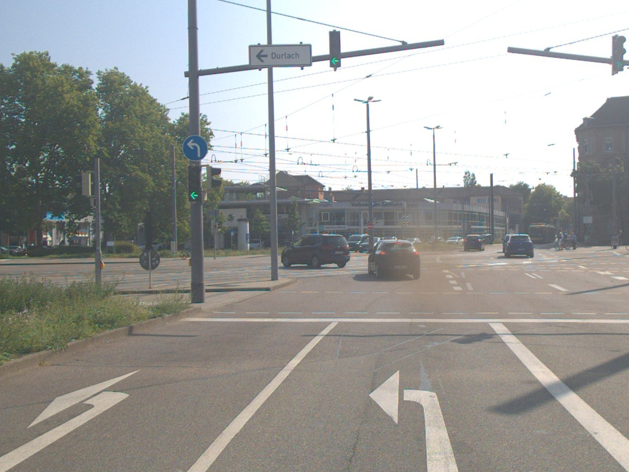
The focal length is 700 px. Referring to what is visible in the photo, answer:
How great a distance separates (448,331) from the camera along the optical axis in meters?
11.7

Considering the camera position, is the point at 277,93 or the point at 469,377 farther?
the point at 277,93

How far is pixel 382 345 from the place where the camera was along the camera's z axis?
10.1 metres

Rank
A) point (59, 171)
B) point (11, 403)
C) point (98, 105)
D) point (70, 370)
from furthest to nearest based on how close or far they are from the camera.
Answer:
point (59, 171), point (98, 105), point (70, 370), point (11, 403)

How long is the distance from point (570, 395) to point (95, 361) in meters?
5.55

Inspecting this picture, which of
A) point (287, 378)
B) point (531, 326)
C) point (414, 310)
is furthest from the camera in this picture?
point (414, 310)

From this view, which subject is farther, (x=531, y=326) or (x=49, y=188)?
(x=49, y=188)

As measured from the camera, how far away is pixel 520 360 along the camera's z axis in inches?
349

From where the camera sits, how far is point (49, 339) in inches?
365

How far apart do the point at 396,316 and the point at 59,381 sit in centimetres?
762

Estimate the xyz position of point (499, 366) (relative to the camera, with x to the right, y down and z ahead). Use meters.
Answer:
(2.25, 1.52, 8.42)

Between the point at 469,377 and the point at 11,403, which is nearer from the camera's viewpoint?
the point at 11,403

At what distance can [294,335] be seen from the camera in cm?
1101

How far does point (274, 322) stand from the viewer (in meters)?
12.9

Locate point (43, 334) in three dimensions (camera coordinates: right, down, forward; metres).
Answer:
(-3.47, 1.20, 9.15)

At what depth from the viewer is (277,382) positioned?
7.48 m

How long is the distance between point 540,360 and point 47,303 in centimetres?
877

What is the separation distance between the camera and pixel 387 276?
90.0 ft

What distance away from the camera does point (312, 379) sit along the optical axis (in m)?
7.67

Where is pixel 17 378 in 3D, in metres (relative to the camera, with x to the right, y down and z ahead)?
(-3.26, 1.49, 7.86)

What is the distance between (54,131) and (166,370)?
64.6 metres

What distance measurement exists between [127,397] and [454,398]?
3.14 meters

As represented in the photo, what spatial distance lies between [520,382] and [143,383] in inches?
159
